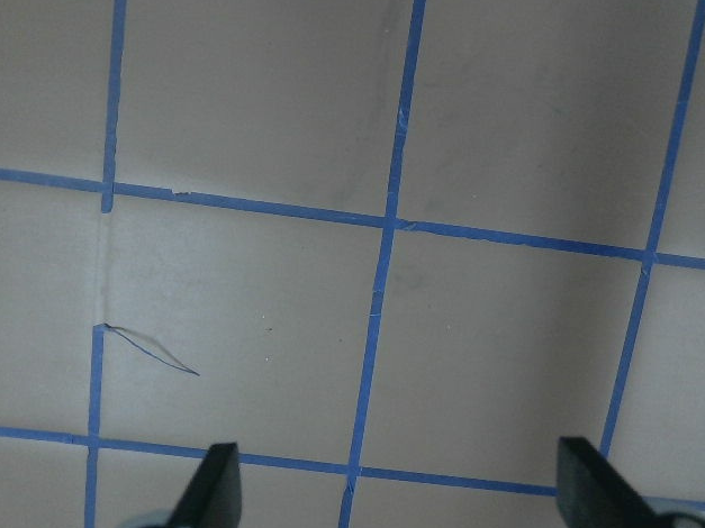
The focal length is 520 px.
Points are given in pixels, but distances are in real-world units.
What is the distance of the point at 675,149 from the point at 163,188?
1.472 feet

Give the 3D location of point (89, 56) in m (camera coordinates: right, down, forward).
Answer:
(-0.219, -0.173, 0.435)

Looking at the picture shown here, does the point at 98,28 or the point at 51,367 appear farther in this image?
the point at 51,367

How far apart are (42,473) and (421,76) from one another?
508 millimetres

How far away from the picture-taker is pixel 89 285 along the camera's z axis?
18.46 inches

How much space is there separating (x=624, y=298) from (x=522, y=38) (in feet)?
0.82

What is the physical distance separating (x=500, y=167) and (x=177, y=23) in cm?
29.9

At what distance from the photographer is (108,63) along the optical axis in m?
0.44

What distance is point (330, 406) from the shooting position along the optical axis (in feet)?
1.61

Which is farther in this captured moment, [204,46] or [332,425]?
[332,425]

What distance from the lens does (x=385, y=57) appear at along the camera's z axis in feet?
1.44

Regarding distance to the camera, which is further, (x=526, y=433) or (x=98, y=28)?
(x=526, y=433)

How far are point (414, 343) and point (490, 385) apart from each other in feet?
0.28

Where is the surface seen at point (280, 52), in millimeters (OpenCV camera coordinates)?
(-60, -177, 437)

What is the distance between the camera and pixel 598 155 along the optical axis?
45.6cm

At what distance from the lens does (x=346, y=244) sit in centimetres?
46.6

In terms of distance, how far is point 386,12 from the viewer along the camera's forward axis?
17.05 inches

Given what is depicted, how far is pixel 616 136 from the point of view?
0.45 meters

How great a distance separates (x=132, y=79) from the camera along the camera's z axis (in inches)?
17.29

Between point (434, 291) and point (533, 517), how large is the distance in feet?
0.83

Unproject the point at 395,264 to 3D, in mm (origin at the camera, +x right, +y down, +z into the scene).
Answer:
(38, 1, 470)
